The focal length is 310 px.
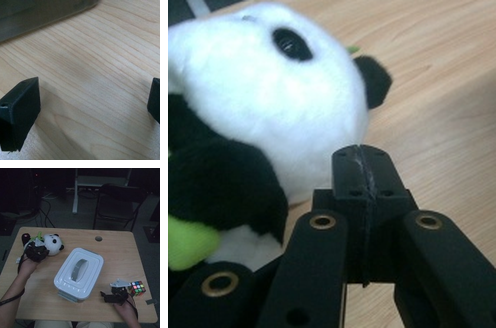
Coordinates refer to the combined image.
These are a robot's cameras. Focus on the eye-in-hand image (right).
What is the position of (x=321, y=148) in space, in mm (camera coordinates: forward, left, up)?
(155, 5, 8)

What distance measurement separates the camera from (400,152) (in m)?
0.235

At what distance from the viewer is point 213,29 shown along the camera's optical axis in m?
0.147

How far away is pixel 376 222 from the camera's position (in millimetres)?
83

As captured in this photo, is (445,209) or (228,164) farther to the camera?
(445,209)

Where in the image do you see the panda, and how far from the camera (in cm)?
(240, 112), 13.9 cm

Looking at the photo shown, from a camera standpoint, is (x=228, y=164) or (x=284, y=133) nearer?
(x=228, y=164)

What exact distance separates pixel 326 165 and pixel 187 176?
0.070m

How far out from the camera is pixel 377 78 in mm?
185

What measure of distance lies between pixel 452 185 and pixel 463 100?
0.267ft

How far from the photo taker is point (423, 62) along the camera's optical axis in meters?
0.284

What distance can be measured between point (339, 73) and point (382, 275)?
10.9 cm

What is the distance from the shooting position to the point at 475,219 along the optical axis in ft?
0.678

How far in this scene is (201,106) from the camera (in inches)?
5.46

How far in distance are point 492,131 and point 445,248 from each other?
8.16 inches

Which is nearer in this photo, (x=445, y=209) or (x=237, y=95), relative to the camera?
(x=237, y=95)

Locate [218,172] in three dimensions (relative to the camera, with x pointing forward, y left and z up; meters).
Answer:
(0.116, 0.042, -0.003)

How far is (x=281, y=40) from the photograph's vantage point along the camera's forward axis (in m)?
0.157
